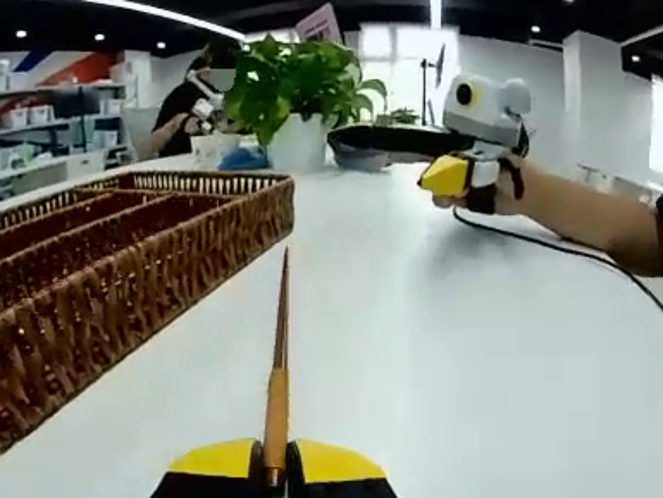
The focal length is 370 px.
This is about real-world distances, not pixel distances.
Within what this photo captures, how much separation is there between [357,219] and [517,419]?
0.304m

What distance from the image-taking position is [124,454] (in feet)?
0.330

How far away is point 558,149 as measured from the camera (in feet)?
12.813

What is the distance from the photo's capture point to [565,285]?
0.849 ft

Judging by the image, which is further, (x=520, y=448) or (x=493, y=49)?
(x=493, y=49)

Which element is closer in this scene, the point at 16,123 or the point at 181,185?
the point at 181,185

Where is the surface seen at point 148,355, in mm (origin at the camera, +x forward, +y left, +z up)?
(159, 90, -54)

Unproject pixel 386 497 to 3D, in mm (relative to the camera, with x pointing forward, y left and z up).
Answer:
(73, -16, -59)

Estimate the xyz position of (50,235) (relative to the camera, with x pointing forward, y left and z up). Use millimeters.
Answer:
(249, 244, 15)

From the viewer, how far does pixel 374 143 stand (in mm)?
372

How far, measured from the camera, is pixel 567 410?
0.423 feet

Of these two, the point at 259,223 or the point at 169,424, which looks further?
the point at 259,223

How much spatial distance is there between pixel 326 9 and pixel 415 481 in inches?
83.32

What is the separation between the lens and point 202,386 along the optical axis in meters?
0.143

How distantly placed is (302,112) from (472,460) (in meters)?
0.721

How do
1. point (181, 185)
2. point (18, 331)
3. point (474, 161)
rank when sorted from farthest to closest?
point (181, 185) → point (474, 161) → point (18, 331)

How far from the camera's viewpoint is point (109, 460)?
0.096 meters

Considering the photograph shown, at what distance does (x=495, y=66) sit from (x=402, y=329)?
5046 millimetres

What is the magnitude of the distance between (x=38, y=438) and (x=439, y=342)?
0.648ft

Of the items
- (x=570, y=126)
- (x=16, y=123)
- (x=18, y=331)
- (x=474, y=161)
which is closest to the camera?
(x=18, y=331)

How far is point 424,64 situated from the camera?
2.651m

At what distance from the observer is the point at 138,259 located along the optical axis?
0.163 metres

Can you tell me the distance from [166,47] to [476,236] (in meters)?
5.642
